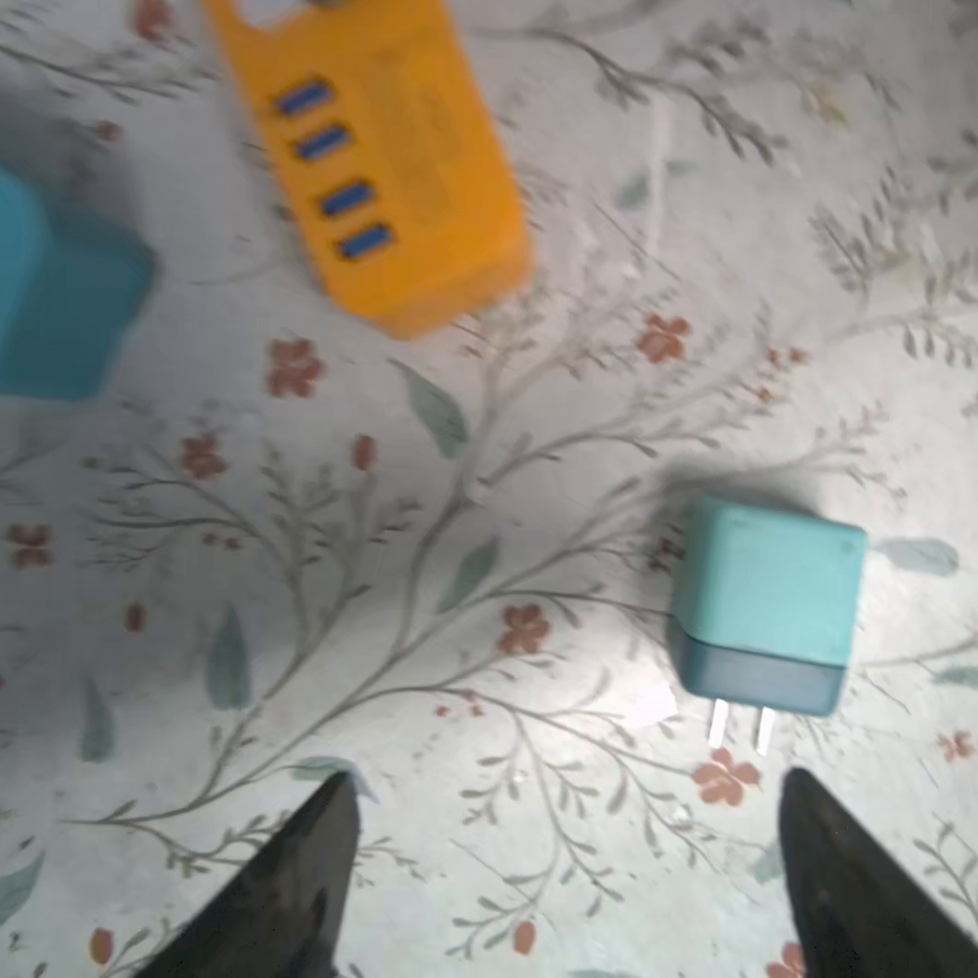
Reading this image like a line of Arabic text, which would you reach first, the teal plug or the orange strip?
The teal plug
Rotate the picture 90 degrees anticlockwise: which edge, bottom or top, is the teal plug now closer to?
Top
